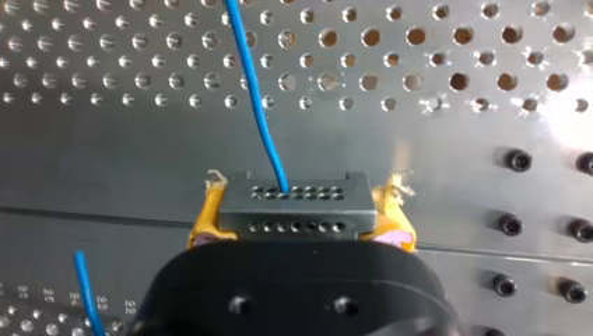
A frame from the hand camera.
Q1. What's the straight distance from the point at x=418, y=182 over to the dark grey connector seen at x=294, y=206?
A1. around 111 millimetres

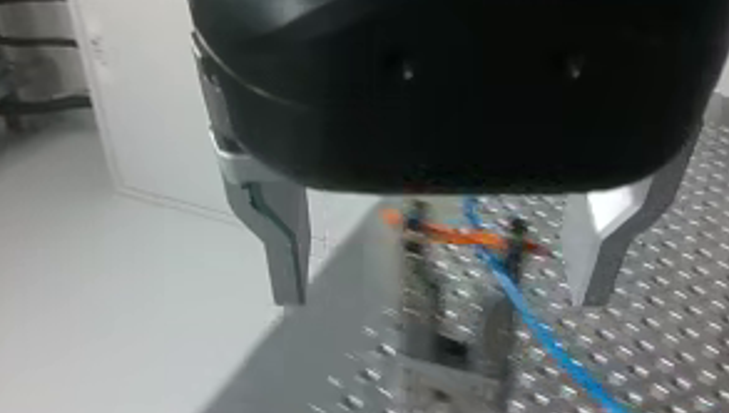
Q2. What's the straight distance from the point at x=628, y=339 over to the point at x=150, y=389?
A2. around 1051 millimetres

